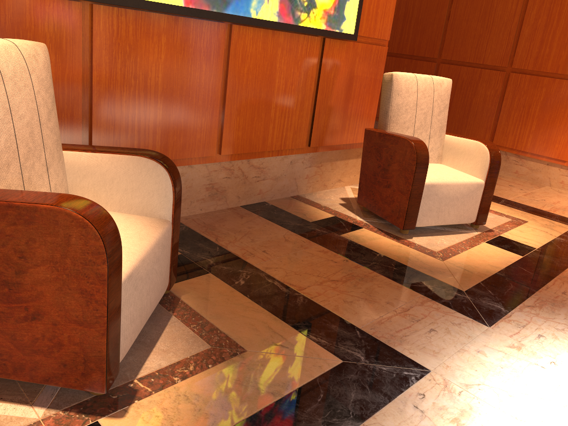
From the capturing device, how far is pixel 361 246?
283cm

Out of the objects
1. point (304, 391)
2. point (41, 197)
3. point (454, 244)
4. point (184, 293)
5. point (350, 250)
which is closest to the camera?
point (41, 197)

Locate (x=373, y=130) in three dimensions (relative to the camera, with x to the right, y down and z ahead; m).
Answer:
(0.60, -0.42, 3.29)

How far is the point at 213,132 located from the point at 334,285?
3.80 feet

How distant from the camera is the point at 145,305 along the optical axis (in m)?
1.65

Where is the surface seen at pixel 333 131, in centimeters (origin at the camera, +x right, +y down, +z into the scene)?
(37, -46, 365)

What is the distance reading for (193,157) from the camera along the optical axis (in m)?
2.84

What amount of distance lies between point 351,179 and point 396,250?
4.30ft

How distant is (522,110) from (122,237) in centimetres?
461

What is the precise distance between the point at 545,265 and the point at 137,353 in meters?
2.38

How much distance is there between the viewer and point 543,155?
16.2 ft

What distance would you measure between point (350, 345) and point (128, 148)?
115 centimetres

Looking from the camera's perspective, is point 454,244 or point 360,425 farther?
point 454,244

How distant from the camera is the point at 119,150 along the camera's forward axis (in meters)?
1.89

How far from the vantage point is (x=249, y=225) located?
2.93 metres

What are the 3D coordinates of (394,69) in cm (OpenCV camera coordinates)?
(135, -152, 600)

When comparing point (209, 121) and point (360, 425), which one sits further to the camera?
point (209, 121)

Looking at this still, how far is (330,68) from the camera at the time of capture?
3419 millimetres

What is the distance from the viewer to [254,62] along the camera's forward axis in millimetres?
2924

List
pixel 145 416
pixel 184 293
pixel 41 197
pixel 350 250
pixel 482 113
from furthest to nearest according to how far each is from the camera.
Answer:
1. pixel 482 113
2. pixel 350 250
3. pixel 184 293
4. pixel 145 416
5. pixel 41 197

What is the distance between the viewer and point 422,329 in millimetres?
2049

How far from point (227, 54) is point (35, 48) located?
49.8 inches

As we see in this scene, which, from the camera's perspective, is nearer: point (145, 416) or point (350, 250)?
point (145, 416)
